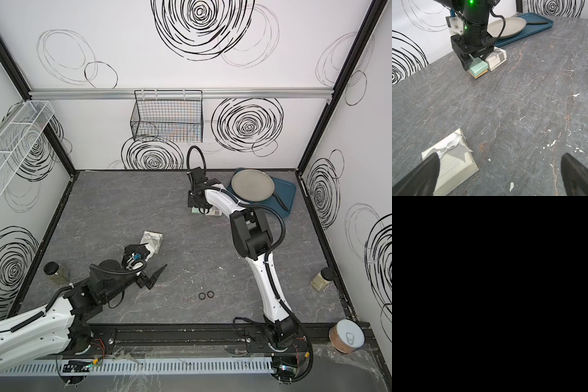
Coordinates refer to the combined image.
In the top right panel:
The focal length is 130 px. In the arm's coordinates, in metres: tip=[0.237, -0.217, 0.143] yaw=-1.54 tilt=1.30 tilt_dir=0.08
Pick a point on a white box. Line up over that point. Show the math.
White box: pixel (496, 60)
Going straight down, the gripper lands at: (518, 193)
Offset right in the picture ≈ -0.035 m
Offset up in the picture ≈ 0.317 m
Picture right, in the arm's axes = (cos(yaw), sin(yaw)) = (cos(-1.54), sin(-1.54)) = (0.031, -1.000)
Picture up, in the arm's axes = (-sin(yaw), cos(yaw)) = (1.000, 0.031)
Move = offset right × picture right + offset up × picture up = -0.035 × (0.031, -1.000) + 0.317 × (1.000, 0.031) = (0.316, 0.045) m
Target = tip + move = (0.237, -0.217) + (0.316, 0.045) = (0.553, -0.172) m
Length of the move = √(0.316² + 0.045²) = 0.319 m
Lined up to begin with (within 0.02 m)? 0.319 ≥ 0.02, so no
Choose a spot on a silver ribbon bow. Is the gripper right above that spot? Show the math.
Silver ribbon bow: pixel (459, 151)
Going straight down, the gripper lands at: (518, 193)
Offset right in the picture ≈ -0.090 m
Offset up in the picture ≈ 0.050 m
Picture right, in the arm's axes = (cos(yaw), sin(yaw)) = (cos(-1.54), sin(-1.54)) = (0.031, -1.000)
Picture up, in the arm's axes = (-sin(yaw), cos(yaw)) = (1.000, 0.031)
Move = offset right × picture right + offset up × picture up = -0.090 × (0.031, -1.000) + 0.050 × (1.000, 0.031) = (0.047, 0.092) m
Target = tip + move = (0.237, -0.217) + (0.047, 0.092) = (0.284, -0.125) m
Length of the move = √(0.047² + 0.092²) = 0.103 m
Lined up (within 0.02 m)? 0.103 ≥ 0.02, so no
